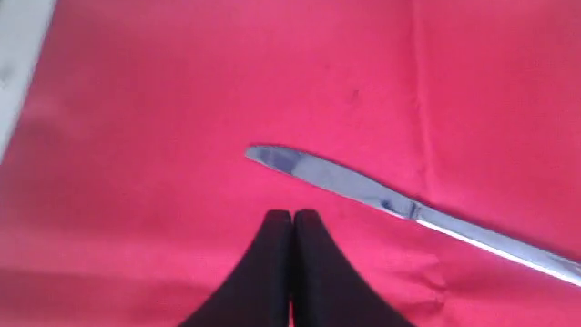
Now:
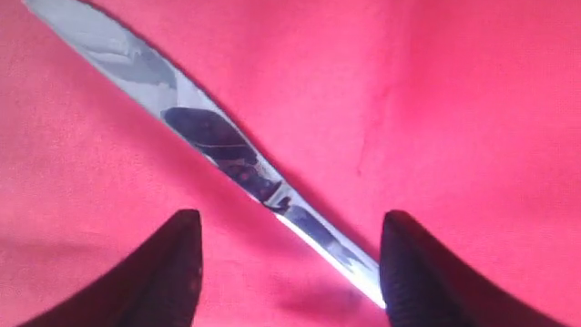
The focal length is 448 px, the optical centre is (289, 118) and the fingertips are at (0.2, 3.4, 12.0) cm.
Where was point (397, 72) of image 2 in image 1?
[429, 154]
